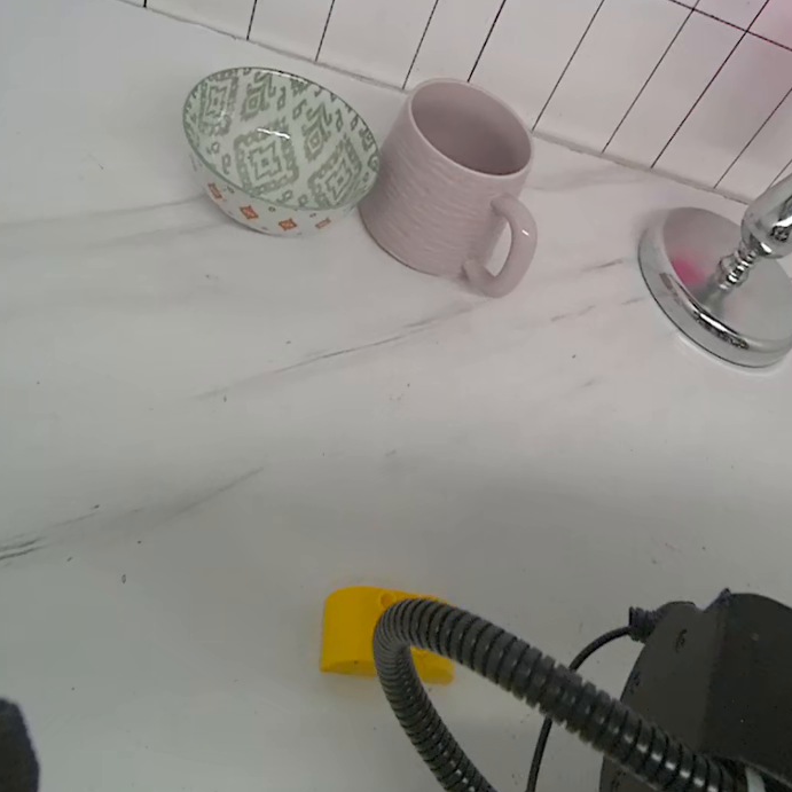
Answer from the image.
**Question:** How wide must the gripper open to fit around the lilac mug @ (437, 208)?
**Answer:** Roughly 0.092 meters.

